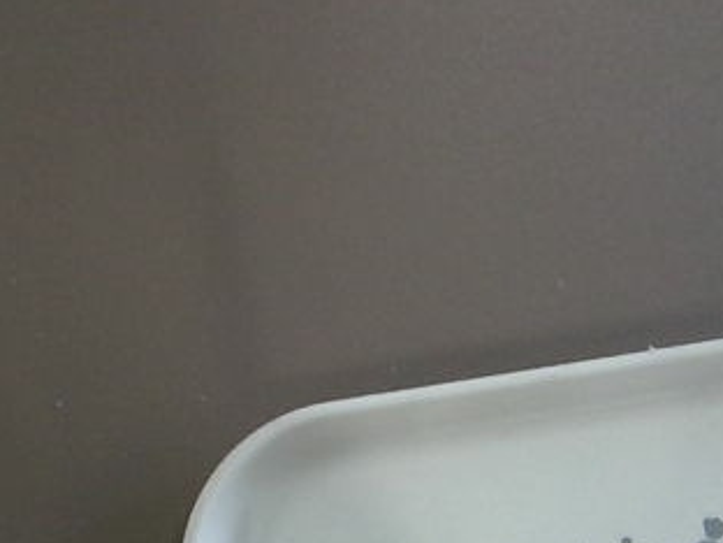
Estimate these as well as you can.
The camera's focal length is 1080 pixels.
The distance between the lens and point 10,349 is 9 inches.
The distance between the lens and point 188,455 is 9 inches.
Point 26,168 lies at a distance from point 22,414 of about 2 inches.
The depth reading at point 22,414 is 9 inches.
